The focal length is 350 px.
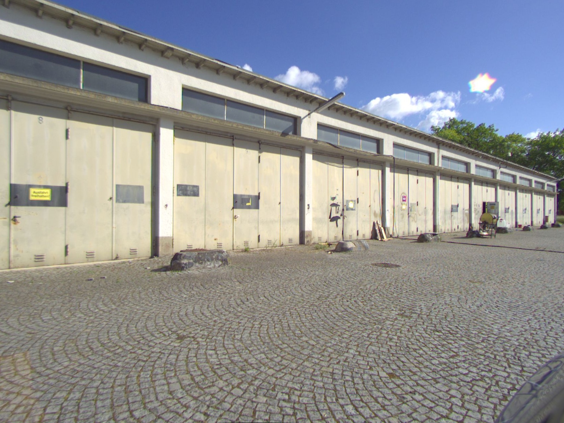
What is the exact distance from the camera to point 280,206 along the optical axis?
12803 millimetres

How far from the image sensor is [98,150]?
27.5ft

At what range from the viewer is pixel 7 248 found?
23.2ft

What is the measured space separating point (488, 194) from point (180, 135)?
2665 cm

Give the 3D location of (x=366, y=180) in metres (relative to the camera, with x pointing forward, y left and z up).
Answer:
(16.74, -3.91, 1.41)

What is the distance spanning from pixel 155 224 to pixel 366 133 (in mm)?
11127

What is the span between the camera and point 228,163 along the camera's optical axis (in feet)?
36.7

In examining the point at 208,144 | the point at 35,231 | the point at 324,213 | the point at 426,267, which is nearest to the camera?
the point at 35,231

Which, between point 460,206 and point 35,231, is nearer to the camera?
point 35,231

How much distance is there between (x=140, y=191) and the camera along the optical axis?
29.9ft

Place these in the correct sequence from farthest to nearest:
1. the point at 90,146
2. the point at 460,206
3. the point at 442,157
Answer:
1. the point at 460,206
2. the point at 442,157
3. the point at 90,146

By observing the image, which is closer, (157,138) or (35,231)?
(35,231)

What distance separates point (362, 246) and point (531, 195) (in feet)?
114

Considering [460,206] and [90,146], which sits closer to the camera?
[90,146]

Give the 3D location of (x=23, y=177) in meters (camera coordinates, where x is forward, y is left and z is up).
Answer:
(7.29, 5.68, 0.71)

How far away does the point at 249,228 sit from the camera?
1180cm

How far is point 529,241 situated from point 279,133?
43.9 ft

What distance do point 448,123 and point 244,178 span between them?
65.0 meters

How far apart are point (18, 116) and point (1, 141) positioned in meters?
0.63

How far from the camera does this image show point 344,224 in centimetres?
1556

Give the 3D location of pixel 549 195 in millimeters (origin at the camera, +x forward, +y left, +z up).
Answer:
(43197, -30996, 1786)

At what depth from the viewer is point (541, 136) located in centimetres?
4864

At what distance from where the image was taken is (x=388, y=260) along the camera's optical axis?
9.75 meters
